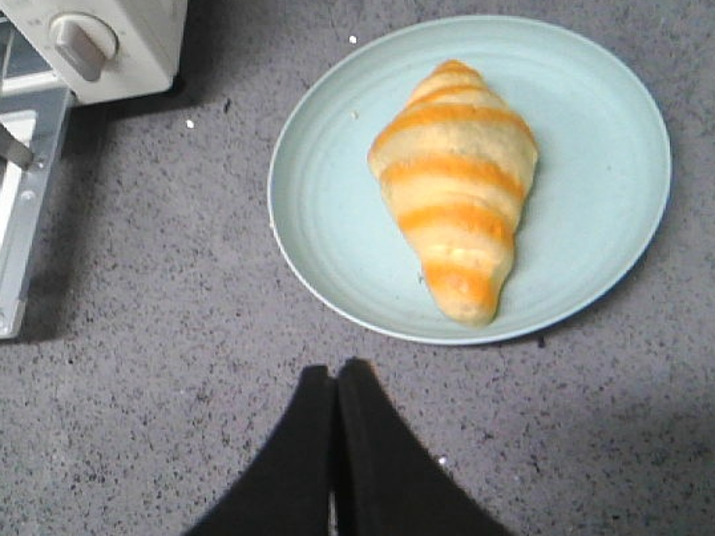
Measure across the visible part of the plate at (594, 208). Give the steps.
Physical span ≈ 19.5 cm
Edges: (269, 180), (669, 180)
Span in pixels = 669 − 269 = 400 px
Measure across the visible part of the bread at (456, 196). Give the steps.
Physical span ≈ 7.6 cm
Edges: (398, 226), (537, 156)
Span in pixels = √((537 − 398)² + (226 − 156)²) = 156 px
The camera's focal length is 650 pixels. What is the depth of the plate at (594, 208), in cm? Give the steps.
Distance from the camera = focal length × physical span / span in pixels = 650 × 19.5 / 400 = 31.7 cm
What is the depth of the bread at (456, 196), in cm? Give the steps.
Distance from the camera = focal length × physical span / span in pixels = 650 × 7.6 / 156 = 31.7 cm
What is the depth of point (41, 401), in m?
0.350
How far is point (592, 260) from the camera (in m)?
0.309
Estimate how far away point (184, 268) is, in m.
0.372
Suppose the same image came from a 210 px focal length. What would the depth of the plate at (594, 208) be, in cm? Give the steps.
Distance from the camera = focal length × physical span / span in pixels = 210 × 19.5 / 400 = 10.2 cm
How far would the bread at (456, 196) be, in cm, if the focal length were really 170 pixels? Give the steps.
Distance from the camera = focal length × physical span / span in pixels = 170 × 7.6 / 156 = 8.3 cm
